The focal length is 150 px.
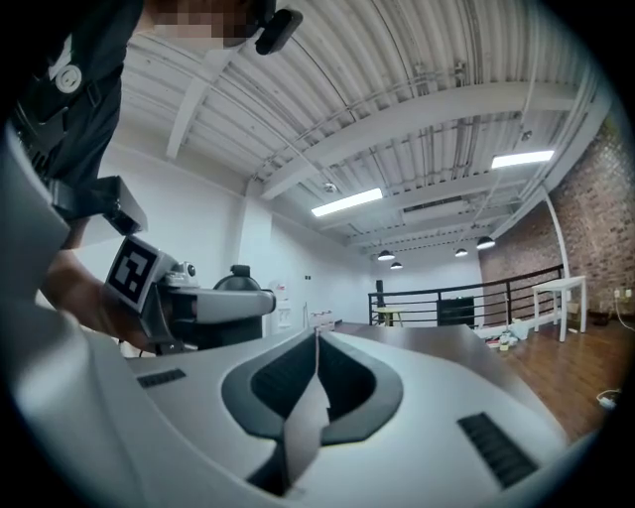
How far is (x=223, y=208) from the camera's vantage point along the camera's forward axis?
89.13 inches

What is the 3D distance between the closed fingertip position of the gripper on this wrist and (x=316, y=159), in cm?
214.6

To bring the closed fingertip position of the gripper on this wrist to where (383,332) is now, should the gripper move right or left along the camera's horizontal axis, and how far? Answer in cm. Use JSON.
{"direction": "right", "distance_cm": 51.4}

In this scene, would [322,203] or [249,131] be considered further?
[322,203]

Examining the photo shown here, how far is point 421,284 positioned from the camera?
486.8 cm

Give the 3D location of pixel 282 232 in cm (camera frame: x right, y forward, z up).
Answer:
(-75.9, 325.0, 43.0)

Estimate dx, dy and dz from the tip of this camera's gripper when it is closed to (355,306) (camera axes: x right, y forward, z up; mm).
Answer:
(1521, 5342, -2036)

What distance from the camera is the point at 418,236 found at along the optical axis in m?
5.00

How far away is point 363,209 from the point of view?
3454 millimetres

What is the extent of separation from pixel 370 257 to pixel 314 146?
5.54 meters

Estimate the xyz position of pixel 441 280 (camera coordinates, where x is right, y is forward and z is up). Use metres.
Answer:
(4.540, 4.452, -1.034)

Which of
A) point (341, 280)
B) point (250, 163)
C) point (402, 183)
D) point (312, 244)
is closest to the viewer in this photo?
point (250, 163)

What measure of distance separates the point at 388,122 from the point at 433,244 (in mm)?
5203

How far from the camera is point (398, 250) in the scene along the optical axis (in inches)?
215.86

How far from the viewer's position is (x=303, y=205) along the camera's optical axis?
3.62 meters

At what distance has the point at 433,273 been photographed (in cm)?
465.8

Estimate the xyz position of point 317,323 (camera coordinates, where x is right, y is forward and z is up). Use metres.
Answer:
(0.040, 3.463, -1.780)

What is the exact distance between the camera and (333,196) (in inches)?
127.65

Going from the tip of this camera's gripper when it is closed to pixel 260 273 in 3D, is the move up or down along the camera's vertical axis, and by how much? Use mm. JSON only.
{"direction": "down", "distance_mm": 306}

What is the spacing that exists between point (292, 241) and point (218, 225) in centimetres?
165.1

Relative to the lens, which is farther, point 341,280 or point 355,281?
point 355,281

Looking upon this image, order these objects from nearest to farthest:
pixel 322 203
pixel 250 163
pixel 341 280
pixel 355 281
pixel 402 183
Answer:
1. pixel 250 163
2. pixel 402 183
3. pixel 322 203
4. pixel 341 280
5. pixel 355 281

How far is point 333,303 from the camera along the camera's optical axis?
437.0 centimetres

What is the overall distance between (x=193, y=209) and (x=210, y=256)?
30.49 inches

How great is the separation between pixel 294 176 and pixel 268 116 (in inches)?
35.29

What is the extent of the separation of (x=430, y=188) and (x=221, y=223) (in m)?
4.12

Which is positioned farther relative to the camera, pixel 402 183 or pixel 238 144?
pixel 402 183
